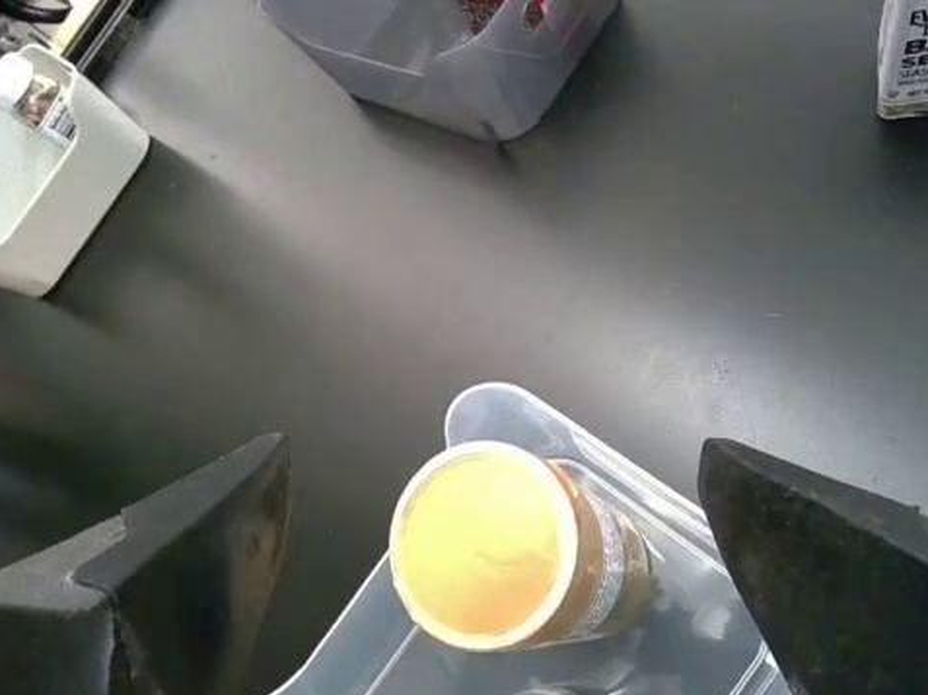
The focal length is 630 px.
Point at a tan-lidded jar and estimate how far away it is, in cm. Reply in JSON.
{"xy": [516, 553], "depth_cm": 16.6}
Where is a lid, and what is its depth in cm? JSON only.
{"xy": [10, 76], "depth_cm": 49.5}
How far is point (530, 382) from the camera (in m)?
0.315
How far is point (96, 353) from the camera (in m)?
0.508
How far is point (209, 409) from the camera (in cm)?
42.1
